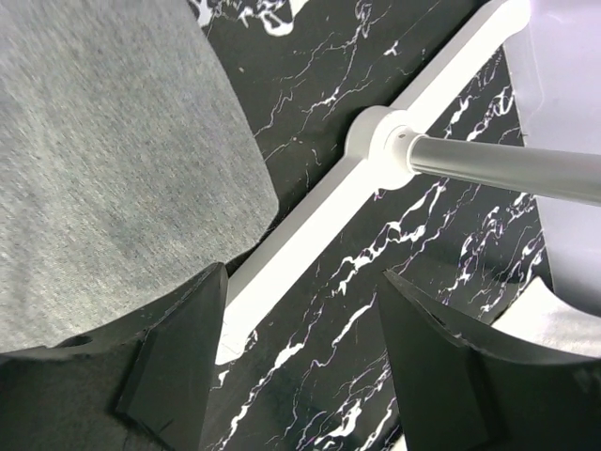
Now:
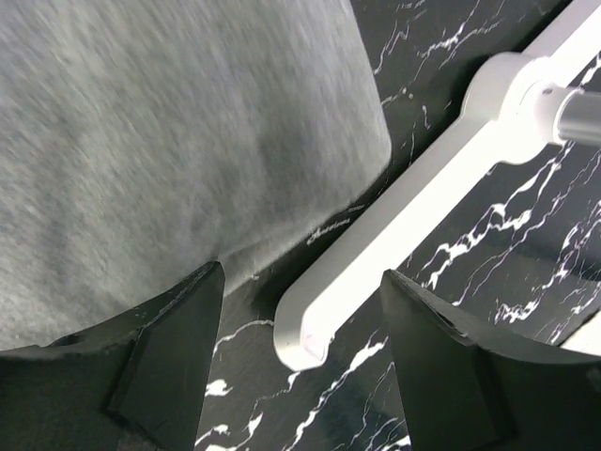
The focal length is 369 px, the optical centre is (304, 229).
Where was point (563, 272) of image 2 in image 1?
[466, 275]
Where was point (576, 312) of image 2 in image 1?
[485, 310]
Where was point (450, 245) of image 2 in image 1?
[353, 257]
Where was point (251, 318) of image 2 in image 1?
hidden
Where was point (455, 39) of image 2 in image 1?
[333, 98]
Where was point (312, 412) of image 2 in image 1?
[244, 407]
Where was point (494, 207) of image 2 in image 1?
[389, 224]
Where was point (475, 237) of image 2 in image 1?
[376, 249]
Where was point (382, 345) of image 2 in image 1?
[302, 345]
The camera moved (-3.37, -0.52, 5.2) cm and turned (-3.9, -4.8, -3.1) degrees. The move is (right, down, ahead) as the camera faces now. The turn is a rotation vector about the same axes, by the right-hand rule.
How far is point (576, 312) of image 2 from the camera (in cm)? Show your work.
Match in image 1: (485, 310)
Lens distortion: small
Corrected for the turn = (485, 310) rotated by (3.9, 4.8, 3.1) degrees = (518, 298)
Disparity in x = 518 - 576 = -58 px
Pixels from centre = 518 - 304 = 214 px
Depth = (focal length * move right - pixels from centre * move ahead) / disparity = (369 * (-3.37) - 214 * 5.2) / (-58) = (-1243.53 - 1112.8) / (-58) = -2356.33 / (-58) = 40.6 cm
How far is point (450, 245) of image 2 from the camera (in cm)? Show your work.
Match in image 1: (353, 257)
Lens distortion: small
Corrected for the turn = (353, 257) rotated by (3.9, 4.8, 3.1) degrees = (384, 236)
Disparity in x = 384 - 450 = -66 px
Pixels from centre = 384 - 304 = 80 px
Depth = (focal length * move right - pixels from centre * move ahead) / disparity = (369 * (-3.37) - 80 * 5.2) / (-66) = (-1243.53 - 416) / (-66) = -1659.53 / (-66) = 25.1 cm
